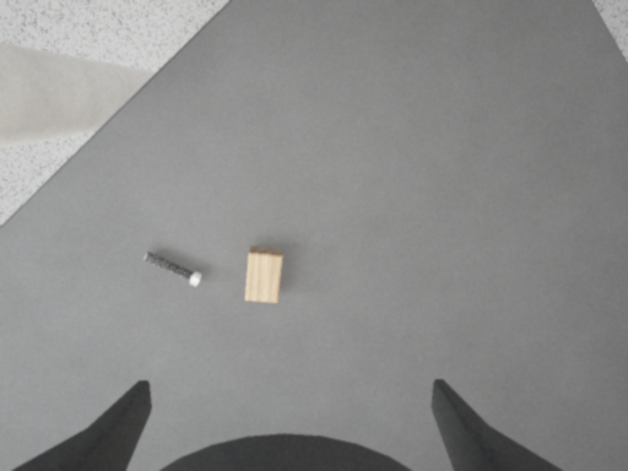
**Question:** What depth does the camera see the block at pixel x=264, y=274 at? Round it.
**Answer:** 0.32 metres.

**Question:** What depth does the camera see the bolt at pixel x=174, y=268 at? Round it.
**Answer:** 0.32 metres.

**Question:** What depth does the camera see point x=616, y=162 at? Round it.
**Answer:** 0.33 metres.

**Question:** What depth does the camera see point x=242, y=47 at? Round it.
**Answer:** 0.29 metres.

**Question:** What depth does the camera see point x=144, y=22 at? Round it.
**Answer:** 1.10 metres.

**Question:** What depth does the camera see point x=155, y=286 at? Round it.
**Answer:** 0.34 metres.

